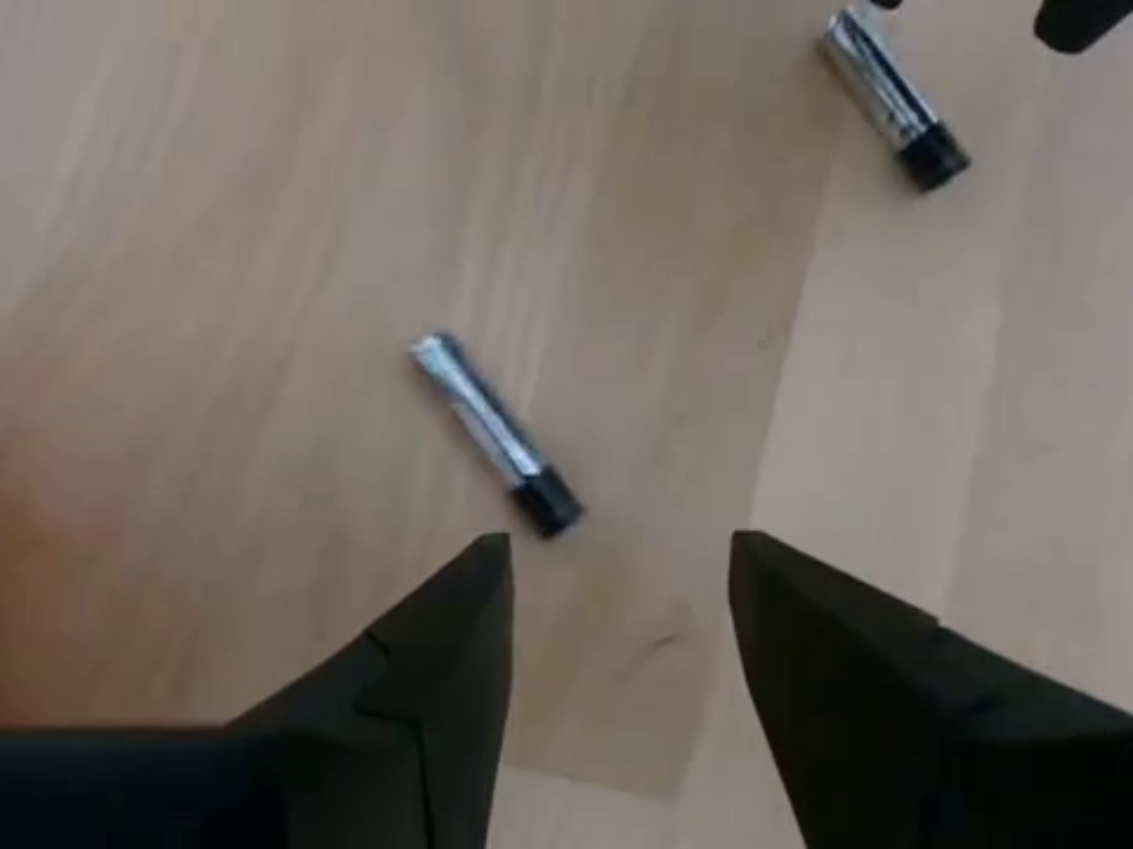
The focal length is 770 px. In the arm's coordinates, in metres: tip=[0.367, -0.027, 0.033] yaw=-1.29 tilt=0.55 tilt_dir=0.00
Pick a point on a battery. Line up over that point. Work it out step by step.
Battery: pixel (544, 496)
Going straight down, the gripper lands at: (565, 558)
Error right in the image ≈ -0.005 m
Error up in the image ≈ 0.011 m
Image right, in the arm's axes = (cos(yaw), sin(yaw)) = (cos(-1.29), sin(-1.29)) = (0.277, -0.961)
Image up, in the arm's axes = (-sin(yaw), cos(yaw)) = (0.961, 0.277)
Move = error right × image right + error up × image up = -0.005 × (0.277, -0.961) + 0.011 × (0.961, 0.277) = (0.009, 0.008) m
Goal = tip + move = (0.367, -0.027) + (0.009, 0.008) = (0.376, -0.019) m
Distance to move = √(0.009² + 0.008²) = 0.012 m
Lined up before the move (within 0.02 m)? 0.012 < 0.02, so yes
